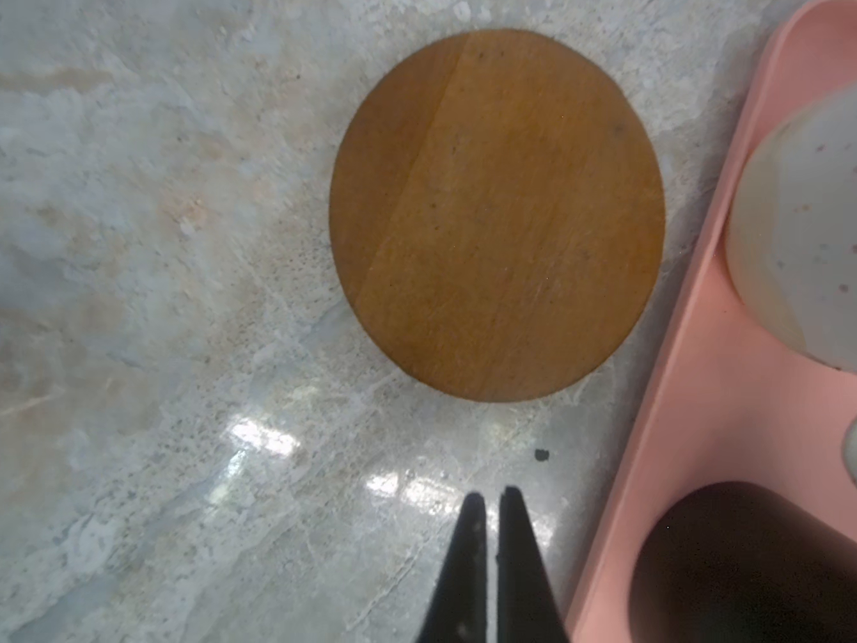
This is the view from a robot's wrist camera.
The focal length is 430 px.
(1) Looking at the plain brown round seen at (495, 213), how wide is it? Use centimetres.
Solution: A grasp on the plain brown round seen at (495, 213) requires a jaw opening of about 10.8 centimetres.
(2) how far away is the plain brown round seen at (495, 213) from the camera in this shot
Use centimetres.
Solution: Looking through the camera, the plain brown round seen at (495, 213) is about 13.6 centimetres away.
